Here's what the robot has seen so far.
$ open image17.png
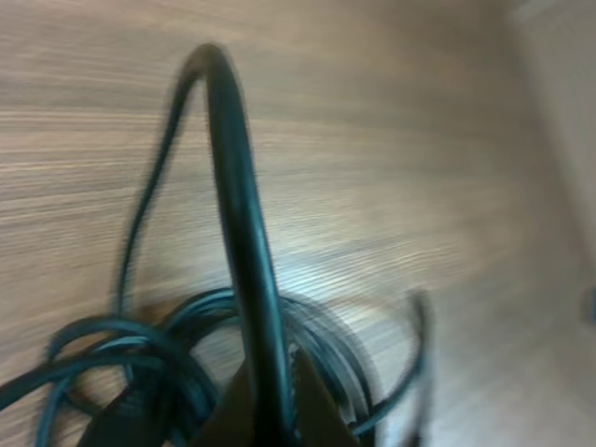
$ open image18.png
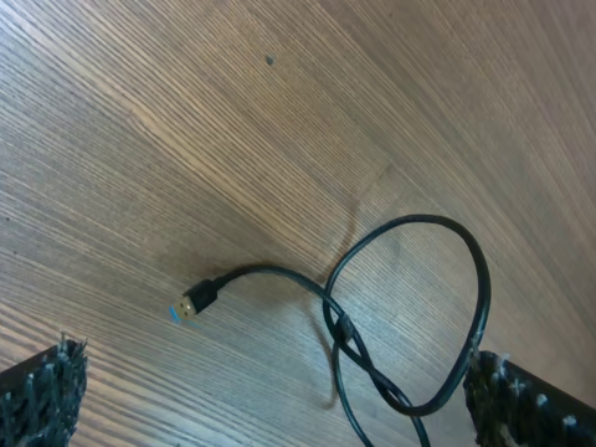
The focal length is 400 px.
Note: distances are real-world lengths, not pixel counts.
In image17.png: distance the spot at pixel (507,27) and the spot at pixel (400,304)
Around 24.7 in.

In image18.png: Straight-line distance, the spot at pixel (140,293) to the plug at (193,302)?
Approximately 1.3 in.

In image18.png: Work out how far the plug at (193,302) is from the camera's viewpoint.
Close to 10.2 in.

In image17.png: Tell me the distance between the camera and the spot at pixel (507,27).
It's 27.7 in away.

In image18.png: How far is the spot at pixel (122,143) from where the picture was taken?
Estimated at 8.9 in.

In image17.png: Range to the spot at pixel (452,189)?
The spot at pixel (452,189) sits about 16.5 in away.

